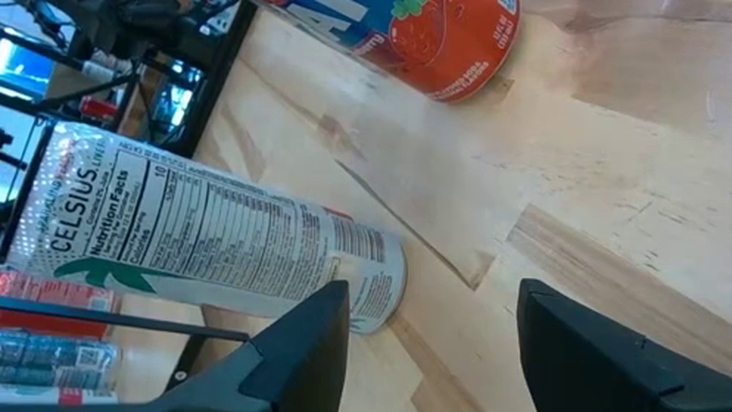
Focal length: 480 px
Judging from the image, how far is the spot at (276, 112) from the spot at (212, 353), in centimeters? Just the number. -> 23
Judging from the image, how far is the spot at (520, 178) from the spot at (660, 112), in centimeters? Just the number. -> 6
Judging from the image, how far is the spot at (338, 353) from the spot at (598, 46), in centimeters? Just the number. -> 17
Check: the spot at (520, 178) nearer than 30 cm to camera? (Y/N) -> Y
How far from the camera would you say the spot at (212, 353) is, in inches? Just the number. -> 14
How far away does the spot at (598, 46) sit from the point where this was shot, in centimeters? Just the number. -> 19
